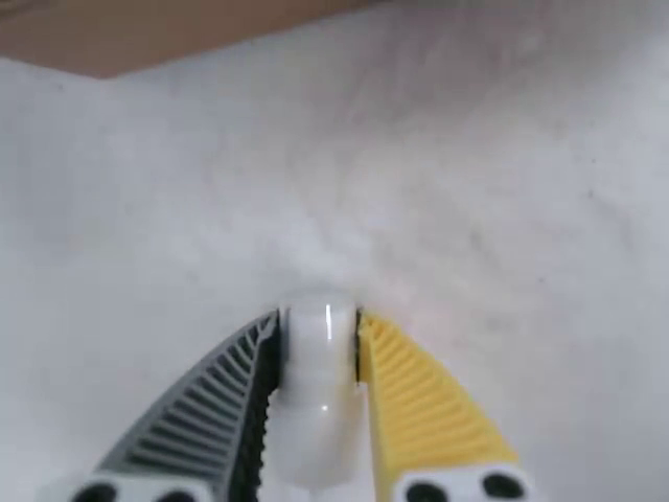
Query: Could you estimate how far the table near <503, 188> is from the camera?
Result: The camera is 5.5 inches from the table near <503, 188>.
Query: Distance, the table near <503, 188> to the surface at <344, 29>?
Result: Around 2.5 inches, point to point.
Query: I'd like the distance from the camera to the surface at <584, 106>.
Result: Around 5.3 inches.
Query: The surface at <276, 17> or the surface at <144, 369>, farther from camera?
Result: I'd go with the surface at <144, 369>.
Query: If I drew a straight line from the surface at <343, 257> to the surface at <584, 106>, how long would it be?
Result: ~3.2 inches
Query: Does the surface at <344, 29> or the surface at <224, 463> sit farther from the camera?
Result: The surface at <344, 29>, it's more distant.
